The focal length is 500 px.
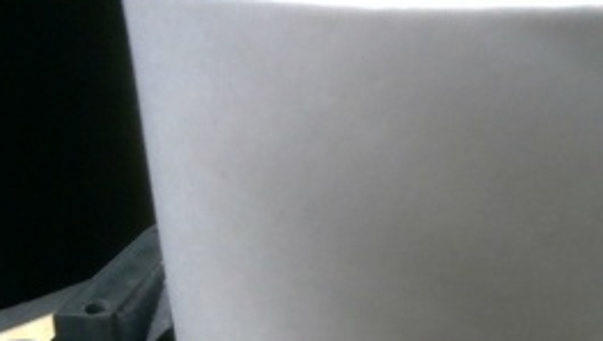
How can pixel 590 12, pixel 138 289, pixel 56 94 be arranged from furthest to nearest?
pixel 56 94
pixel 138 289
pixel 590 12

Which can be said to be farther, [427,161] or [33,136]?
[33,136]

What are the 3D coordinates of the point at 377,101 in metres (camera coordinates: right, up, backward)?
(0.006, 0.005, -0.039)

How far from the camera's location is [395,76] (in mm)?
38

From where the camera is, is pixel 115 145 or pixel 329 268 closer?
pixel 329 268

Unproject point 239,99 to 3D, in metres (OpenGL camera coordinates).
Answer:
(-0.005, 0.006, -0.044)

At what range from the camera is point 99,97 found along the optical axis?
0.614 m

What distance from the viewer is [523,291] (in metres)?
0.043

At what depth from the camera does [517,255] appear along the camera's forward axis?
0.042m

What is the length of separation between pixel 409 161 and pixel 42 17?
1.985 ft

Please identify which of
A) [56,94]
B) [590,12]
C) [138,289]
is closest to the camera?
[590,12]

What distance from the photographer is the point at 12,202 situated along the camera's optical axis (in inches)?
23.88

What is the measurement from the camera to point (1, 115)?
56.9 cm

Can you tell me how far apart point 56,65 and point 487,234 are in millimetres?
617

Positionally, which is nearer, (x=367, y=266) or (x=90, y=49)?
(x=367, y=266)

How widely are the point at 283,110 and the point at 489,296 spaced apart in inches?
0.97

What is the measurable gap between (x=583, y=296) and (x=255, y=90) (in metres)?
0.036

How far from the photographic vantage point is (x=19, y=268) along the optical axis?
63.2cm

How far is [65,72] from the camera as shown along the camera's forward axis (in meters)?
0.586

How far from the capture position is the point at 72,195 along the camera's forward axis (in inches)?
25.05

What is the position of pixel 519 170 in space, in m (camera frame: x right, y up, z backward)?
(0.018, 0.000, -0.039)

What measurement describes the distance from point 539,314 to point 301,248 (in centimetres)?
2.3
